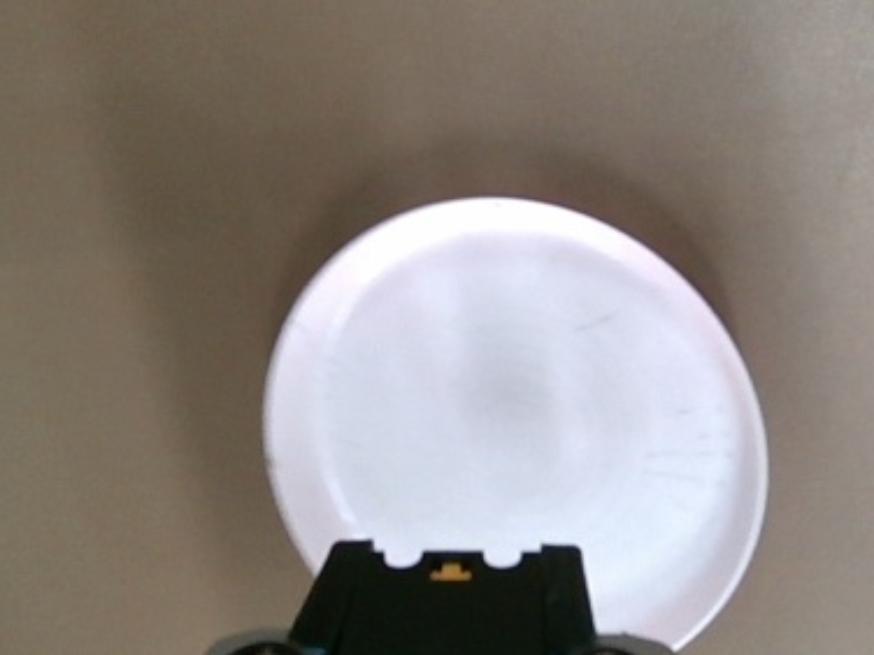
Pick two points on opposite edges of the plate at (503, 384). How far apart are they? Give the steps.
True span ≈ 18.1 cm
Edges: (274, 353), (765, 459)
Span in pixels = √((765 - 274)² + (459 - 353)²) = 502 px
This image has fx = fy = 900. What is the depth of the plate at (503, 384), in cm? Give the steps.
Distance from the camera = focal length · true span / span in pixels = 900 · 18.1 / 502 = 32.5 cm
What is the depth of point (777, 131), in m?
0.296
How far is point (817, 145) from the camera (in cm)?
29.4
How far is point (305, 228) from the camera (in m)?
0.342
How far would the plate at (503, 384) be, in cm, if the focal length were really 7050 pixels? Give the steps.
Distance from the camera = focal length · true span / span in pixels = 7050 · 18.1 / 502 = 254.2 cm
